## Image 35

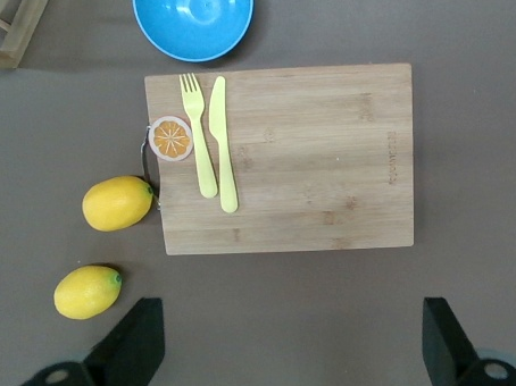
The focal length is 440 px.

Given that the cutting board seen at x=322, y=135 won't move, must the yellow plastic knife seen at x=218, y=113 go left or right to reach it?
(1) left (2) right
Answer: 2
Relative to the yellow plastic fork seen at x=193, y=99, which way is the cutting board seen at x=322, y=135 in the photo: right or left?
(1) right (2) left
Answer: 1
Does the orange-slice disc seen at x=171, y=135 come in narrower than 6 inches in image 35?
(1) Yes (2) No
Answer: 1
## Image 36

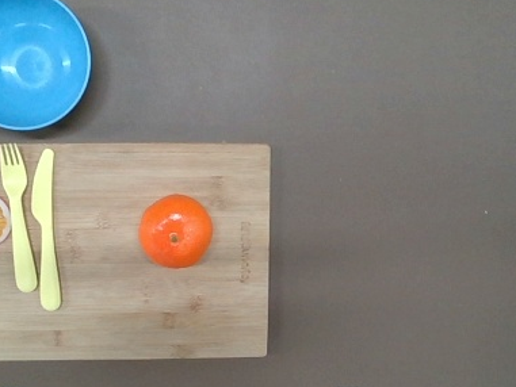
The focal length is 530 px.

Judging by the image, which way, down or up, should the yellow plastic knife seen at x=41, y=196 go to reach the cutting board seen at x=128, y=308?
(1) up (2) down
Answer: 2
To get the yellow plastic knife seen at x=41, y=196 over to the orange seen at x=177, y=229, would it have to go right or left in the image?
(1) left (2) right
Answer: 2
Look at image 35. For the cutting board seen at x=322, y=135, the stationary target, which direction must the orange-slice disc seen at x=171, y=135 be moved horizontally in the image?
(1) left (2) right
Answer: 2
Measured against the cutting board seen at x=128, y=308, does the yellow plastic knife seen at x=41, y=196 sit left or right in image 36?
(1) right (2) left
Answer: 2
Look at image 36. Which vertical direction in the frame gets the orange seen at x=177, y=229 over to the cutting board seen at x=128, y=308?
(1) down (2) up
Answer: 1
